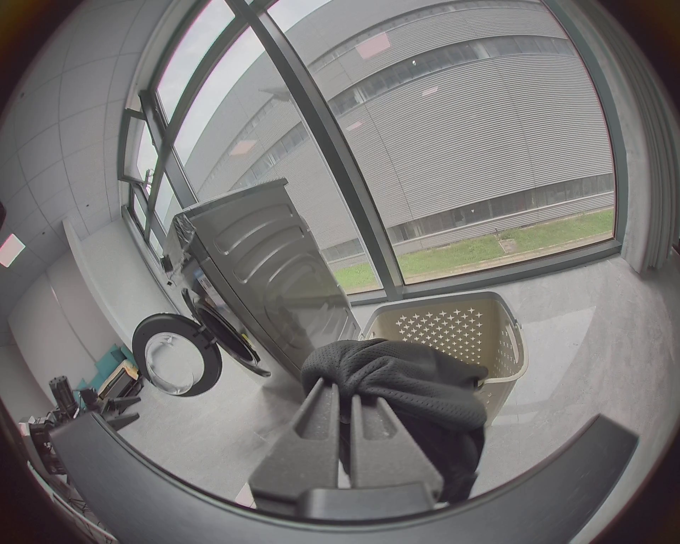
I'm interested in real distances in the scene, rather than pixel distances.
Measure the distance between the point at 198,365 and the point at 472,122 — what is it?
1.625 meters

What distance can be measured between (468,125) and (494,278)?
74.4 cm

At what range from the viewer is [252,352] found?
0.538m

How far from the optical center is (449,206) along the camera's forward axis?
78.5 cm

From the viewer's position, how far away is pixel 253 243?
18.32 inches

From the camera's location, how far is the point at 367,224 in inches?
32.73

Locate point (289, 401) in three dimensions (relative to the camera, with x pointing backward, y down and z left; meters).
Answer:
(-0.770, 0.636, 0.251)

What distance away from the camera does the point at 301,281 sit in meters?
0.586

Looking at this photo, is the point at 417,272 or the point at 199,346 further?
the point at 417,272

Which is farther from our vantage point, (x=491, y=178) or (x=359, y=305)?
(x=359, y=305)

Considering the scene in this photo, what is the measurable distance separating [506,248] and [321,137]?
1.060m

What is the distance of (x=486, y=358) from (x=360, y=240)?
804 mm

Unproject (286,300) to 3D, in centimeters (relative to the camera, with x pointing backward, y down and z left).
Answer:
(-52.3, 8.6, 15.8)

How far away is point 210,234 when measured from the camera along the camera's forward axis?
36.7cm

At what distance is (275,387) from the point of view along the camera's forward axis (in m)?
0.721

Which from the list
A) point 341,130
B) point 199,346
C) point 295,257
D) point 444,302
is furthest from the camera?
point 341,130

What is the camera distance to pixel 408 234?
945 mm
